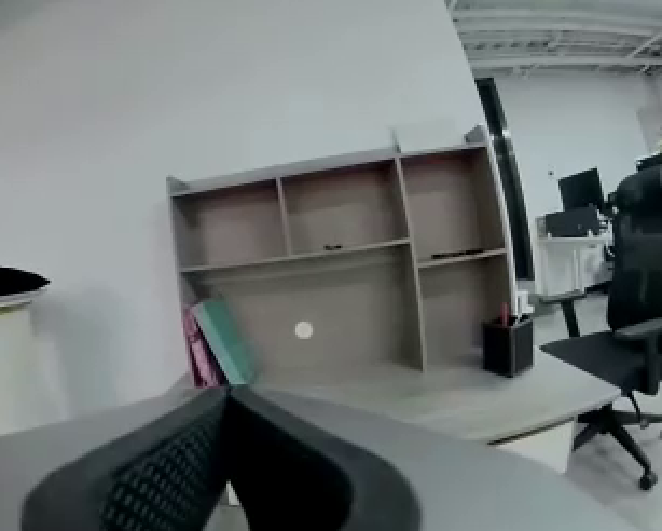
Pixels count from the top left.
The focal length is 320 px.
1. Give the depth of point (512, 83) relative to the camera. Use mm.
approx. 3575 millimetres
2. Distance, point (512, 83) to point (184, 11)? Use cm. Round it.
approx. 403 centimetres
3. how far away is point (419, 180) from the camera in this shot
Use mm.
approx. 967 millimetres
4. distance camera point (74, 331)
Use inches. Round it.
approx. 36 inches
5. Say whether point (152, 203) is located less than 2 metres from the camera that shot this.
yes
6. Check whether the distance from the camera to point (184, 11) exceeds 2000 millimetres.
no
